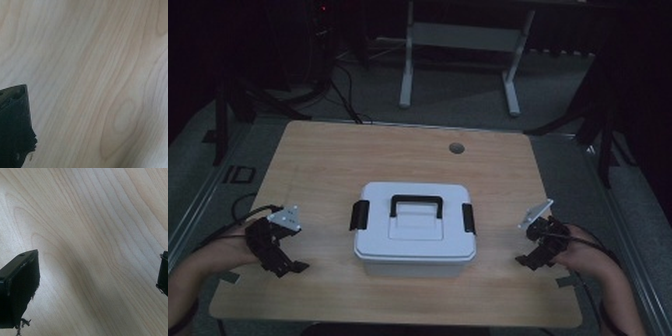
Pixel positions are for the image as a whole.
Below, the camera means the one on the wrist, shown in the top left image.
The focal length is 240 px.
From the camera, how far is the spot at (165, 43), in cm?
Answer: Maybe 17.2 centimeters.
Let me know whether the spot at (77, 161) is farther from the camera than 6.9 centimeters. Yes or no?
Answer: yes
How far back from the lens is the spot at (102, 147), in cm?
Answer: The depth is 16.2 centimeters.
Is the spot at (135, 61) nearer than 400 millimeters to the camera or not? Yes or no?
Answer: yes
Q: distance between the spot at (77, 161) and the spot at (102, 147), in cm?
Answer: About 1.9 centimeters.
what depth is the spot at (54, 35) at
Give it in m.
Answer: It's 0.182 meters away.
